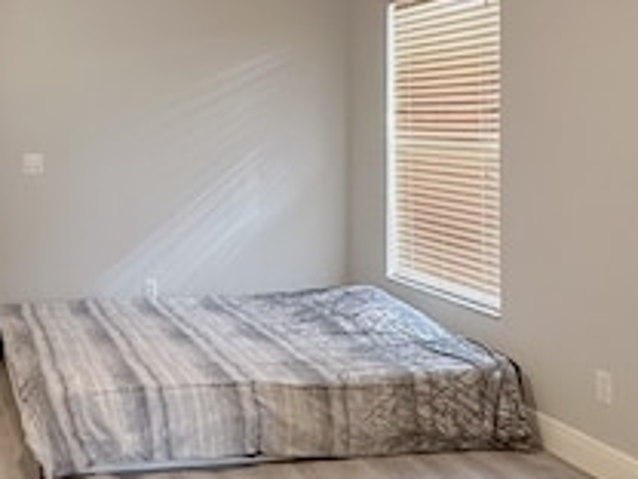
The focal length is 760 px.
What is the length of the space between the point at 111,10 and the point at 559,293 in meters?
2.57

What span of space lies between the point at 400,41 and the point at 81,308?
2.27m

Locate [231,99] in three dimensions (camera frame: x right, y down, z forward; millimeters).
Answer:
(-529, -824, 4518)

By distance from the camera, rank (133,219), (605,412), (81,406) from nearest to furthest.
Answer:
(81,406) → (605,412) → (133,219)

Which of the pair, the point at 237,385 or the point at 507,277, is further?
the point at 507,277

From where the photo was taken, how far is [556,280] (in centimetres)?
349

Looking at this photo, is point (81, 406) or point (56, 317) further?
point (56, 317)

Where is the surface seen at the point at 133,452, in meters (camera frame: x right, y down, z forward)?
(-0.70, 0.79, 2.87)

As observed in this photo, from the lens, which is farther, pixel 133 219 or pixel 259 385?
pixel 133 219

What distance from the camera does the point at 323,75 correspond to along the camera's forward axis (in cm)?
477

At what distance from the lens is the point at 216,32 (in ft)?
14.5

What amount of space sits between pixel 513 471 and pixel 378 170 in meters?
1.80

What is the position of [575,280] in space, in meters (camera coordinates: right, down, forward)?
(0.88, 0.12, 3.40)

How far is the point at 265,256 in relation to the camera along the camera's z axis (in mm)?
4749

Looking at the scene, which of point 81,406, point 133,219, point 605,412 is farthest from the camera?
point 133,219

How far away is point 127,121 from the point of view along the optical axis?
13.9ft

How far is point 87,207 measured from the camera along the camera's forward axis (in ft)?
13.8

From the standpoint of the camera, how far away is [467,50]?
389cm

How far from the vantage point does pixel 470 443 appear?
3476 mm

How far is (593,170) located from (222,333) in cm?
167

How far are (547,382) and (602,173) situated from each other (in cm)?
88

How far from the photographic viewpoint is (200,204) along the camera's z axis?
4519 mm

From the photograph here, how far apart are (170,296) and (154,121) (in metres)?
1.03
